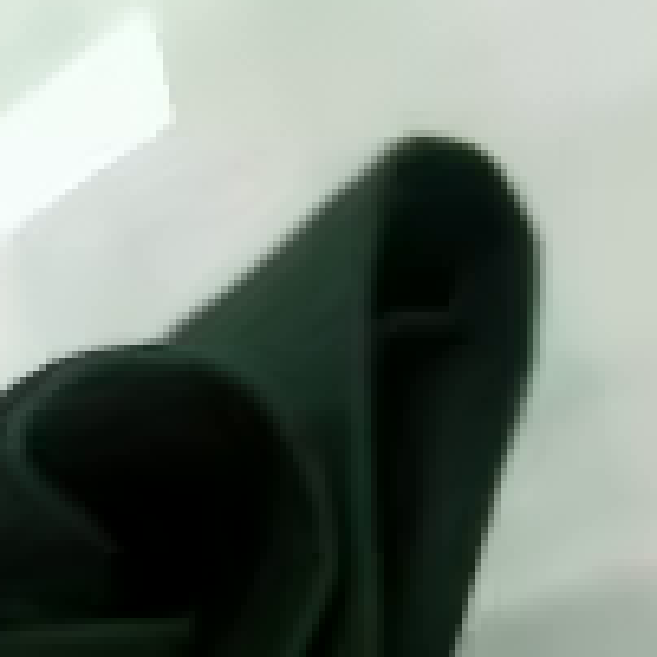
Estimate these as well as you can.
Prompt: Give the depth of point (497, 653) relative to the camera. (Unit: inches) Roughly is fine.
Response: 9 in

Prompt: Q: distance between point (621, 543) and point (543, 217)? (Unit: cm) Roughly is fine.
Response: 5 cm

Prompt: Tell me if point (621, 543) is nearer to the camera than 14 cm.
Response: no

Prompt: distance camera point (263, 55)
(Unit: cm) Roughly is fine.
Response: 27 cm

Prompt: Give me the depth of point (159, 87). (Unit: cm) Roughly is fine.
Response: 28 cm

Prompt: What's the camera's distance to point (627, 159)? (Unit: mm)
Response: 226 mm

